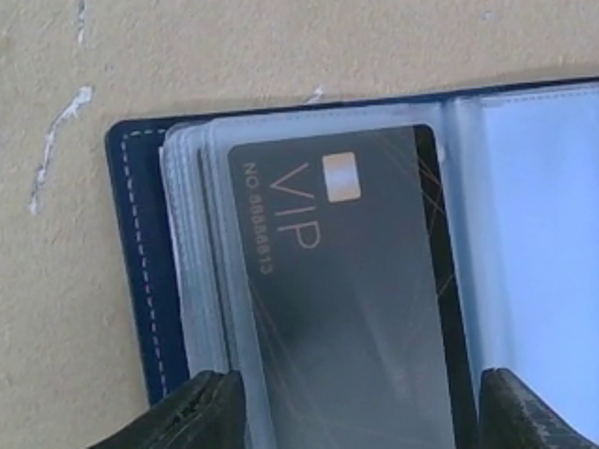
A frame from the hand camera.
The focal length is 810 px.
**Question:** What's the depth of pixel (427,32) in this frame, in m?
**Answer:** 0.213 metres

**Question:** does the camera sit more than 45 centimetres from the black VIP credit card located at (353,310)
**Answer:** no

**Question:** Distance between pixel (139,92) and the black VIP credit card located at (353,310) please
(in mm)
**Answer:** 70 millimetres

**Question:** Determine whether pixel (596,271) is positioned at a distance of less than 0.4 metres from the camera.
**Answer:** yes

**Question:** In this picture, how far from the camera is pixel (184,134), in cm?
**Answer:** 18.1 centimetres

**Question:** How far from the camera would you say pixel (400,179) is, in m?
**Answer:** 0.195 metres

